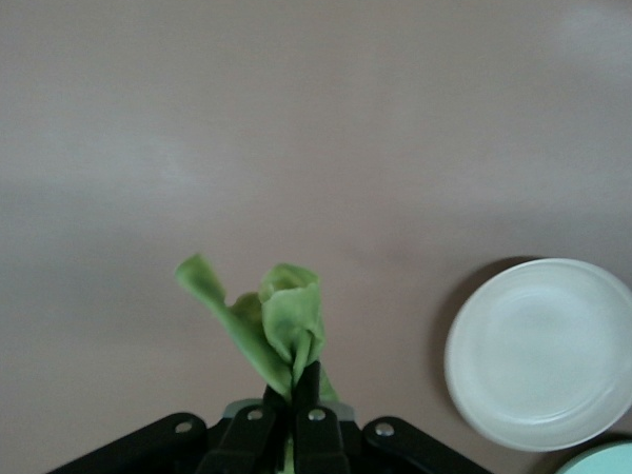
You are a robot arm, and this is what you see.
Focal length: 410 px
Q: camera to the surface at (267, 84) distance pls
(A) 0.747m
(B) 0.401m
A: B
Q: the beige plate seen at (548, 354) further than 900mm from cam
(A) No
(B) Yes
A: A
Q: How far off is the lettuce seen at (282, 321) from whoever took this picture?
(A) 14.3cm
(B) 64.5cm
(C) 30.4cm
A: A
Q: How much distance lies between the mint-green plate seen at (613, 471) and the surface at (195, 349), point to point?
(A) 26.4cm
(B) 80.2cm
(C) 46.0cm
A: C
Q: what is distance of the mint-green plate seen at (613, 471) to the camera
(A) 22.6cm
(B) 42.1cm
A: B
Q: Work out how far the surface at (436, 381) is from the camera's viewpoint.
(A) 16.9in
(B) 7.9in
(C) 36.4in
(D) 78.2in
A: A
